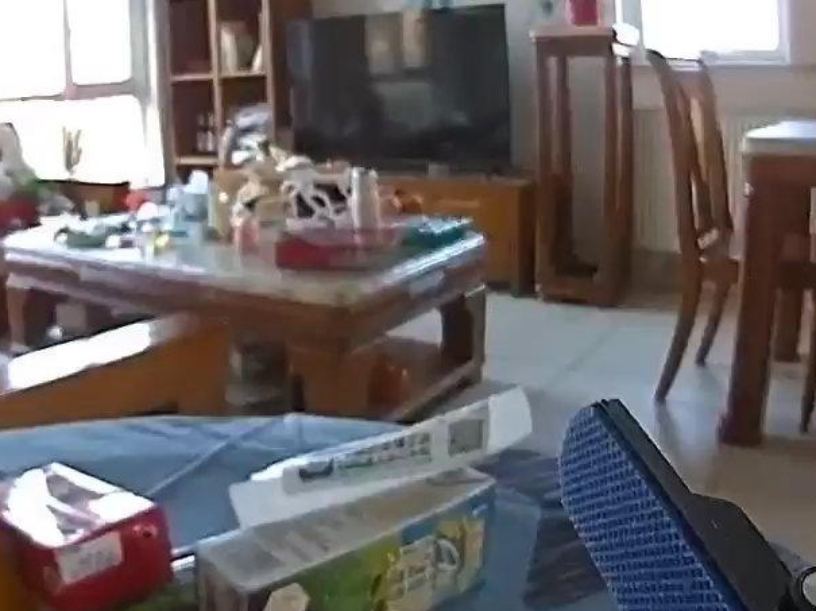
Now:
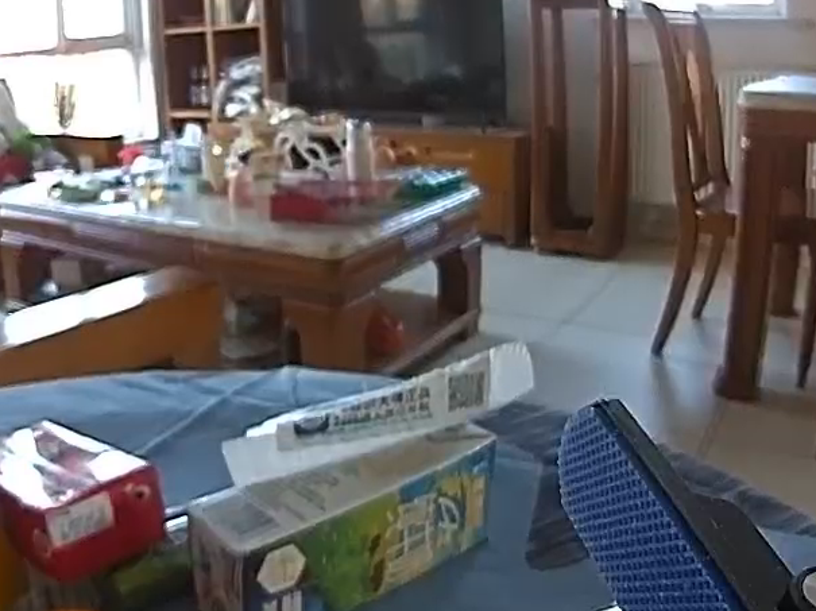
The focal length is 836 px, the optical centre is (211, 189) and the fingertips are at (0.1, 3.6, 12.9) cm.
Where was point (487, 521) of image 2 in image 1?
[486, 562]
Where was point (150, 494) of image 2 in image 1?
[157, 534]
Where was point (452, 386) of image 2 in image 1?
[453, 432]
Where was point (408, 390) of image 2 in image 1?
[410, 436]
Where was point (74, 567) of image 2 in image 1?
[84, 603]
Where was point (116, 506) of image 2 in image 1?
[125, 545]
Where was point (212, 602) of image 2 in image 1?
out of view
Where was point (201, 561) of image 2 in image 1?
[207, 599]
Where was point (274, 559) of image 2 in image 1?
[278, 597]
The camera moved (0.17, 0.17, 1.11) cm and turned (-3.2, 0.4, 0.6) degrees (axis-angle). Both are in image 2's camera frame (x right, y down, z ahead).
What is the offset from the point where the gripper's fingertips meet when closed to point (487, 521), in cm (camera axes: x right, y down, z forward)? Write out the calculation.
Match in image 1: (486, 562)
Lens distortion: too large to triangulate
Depth ≈ 31.4 cm
Right of the camera ≈ 11.5 cm
Down from the camera ≈ 13.7 cm
Offset = (right, down, depth) − fingertips = (11.5, 13.7, 31.4) − (0.1, 3.6, 12.9) = (11.4, 10.1, 18.5) cm
Is that point where the fingertips would close? no
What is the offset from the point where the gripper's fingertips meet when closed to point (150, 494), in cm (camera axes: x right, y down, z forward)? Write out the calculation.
Match in image 1: (157, 534)
Lens distortion: too large to triangulate
Depth ≈ 28.8 cm
Right of the camera ≈ -2.2 cm
Down from the camera ≈ 11.0 cm
Offset = (right, down, depth) − fingertips = (-2.2, 11.0, 28.8) − (0.1, 3.6, 12.9) = (-2.3, 7.4, 15.9) cm
Is that point where the fingertips would close? no
